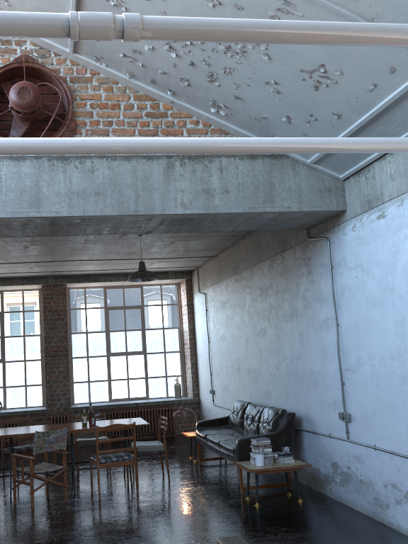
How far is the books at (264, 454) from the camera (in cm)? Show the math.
Endpoints: (250, 454), (273, 453)
True size ≈ 30.6 cm
Size in pixels = √((273 − 250)² + (454 − 453)²) = 23 px
Focal length ≈ 630 px
Depth = focal length × true size / size in pixels = 630 × 30.6 / 23 = 838.2 cm
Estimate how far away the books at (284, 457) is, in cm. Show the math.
Endpoints: (273, 456), (293, 456)
True size ≈ 26.6 cm
Size in pixels = 293 − 273 = 20 px
Depth = focal length × true size / size in pixels = 630 × 26.6 / 20 = 837.9 cm
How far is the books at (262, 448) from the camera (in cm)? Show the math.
Endpoints: (250, 447), (272, 447)
True size ≈ 27.9 cm
Size in pixels = 272 − 250 = 22 px
Depth = focal length × true size / size in pixels = 630 × 27.9 / 22 = 799.0 cm
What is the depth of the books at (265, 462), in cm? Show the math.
Endpoints: (250, 461), (273, 461)
True size ≈ 30.4 cm
Size in pixels = 273 − 250 = 23 px
Depth = focal length × true size / size in pixels = 630 × 30.4 / 23 = 832.7 cm
